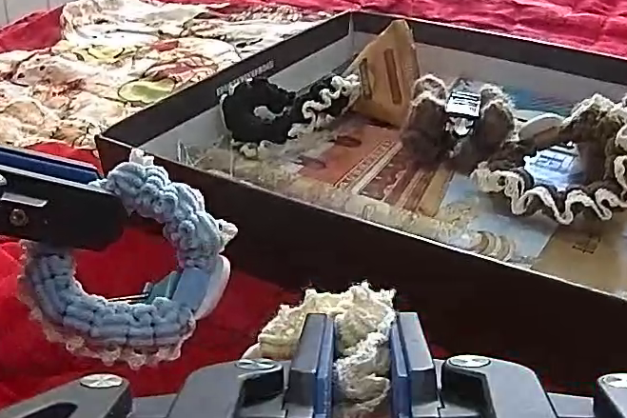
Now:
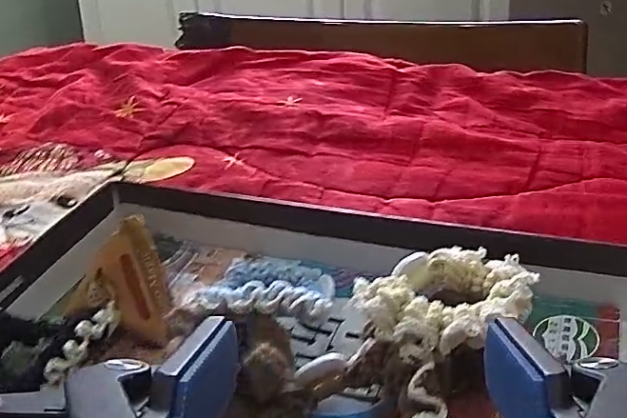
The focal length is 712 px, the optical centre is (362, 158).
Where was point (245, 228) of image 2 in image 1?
[462, 55]
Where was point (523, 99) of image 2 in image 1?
out of view
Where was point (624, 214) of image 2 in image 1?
out of view
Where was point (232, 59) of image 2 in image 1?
out of view
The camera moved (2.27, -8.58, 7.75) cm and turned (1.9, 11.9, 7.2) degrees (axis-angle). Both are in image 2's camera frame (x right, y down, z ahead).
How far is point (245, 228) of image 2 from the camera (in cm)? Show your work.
Same point in image 1: (462, 55)
Lens distortion: small
With the camera's turn undone = (462, 55) rotated by (-1.9, -11.9, -7.2) degrees = (302, 77)
Disparity in y = 77 - 228 = -151 px
Pixels from centre = 77 - 158 = -81 px
Depth = (focal length * move down - pixels from centre * move ahead) / disparity = (712 * (-8.58) - (-81) * 7.75) / (-151) = (-6108.96 - (-627.75)) / (-151) = -5481.21 / (-151) = 36.3 cm
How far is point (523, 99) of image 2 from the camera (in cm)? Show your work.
Same point in image 1: out of view, so can't triangulate
Estimated depth: about 53.5 cm
